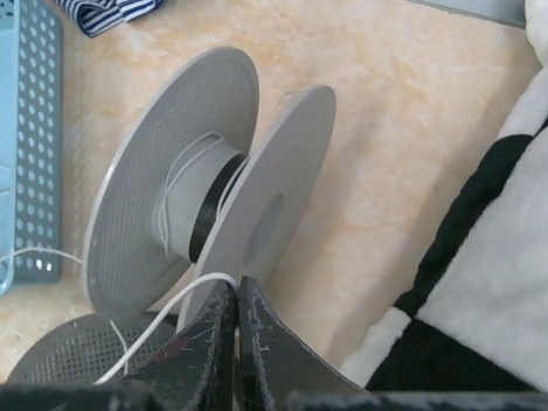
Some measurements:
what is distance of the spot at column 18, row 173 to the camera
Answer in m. 0.397 m
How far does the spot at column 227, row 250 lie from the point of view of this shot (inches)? 10.3 in
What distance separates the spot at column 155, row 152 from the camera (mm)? 284 mm
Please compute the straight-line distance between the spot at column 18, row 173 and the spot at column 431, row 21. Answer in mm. 375 mm
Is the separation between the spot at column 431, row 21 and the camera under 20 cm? no
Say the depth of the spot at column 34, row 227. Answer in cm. 41.3 cm
